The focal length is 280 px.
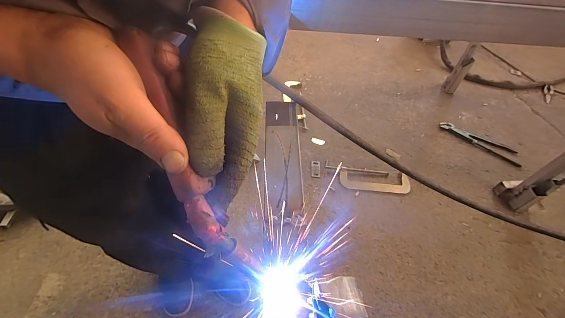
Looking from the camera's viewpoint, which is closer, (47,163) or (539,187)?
(47,163)

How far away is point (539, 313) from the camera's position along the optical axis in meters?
1.048

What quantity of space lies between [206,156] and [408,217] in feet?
4.064

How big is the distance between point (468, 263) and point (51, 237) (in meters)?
1.640

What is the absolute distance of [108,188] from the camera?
0.456 m

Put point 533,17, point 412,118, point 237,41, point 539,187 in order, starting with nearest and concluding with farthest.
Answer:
point 237,41 → point 533,17 → point 539,187 → point 412,118

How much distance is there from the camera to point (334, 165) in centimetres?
138.4

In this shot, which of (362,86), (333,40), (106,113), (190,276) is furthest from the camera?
(333,40)

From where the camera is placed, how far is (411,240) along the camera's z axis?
1.158 m

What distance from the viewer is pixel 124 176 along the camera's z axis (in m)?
0.459

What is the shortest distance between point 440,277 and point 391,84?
3.992 feet

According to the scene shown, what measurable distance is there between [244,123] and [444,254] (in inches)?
48.13

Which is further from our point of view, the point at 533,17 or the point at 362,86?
the point at 362,86

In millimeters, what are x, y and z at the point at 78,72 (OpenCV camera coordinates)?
(-125, -53, 170)

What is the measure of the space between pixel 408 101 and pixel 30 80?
6.235 ft

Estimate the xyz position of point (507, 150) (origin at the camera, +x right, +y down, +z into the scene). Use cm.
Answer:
(128.1, -5.0, 157.8)

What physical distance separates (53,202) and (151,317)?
671 mm

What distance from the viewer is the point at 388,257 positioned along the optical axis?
1.118 metres

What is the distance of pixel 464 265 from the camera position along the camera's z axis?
3.700 feet

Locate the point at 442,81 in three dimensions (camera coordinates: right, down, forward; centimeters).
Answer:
(108.5, -52.9, 187.9)

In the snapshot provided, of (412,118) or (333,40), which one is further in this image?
(333,40)

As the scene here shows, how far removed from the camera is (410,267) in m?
1.095

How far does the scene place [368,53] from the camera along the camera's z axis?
2.094 metres
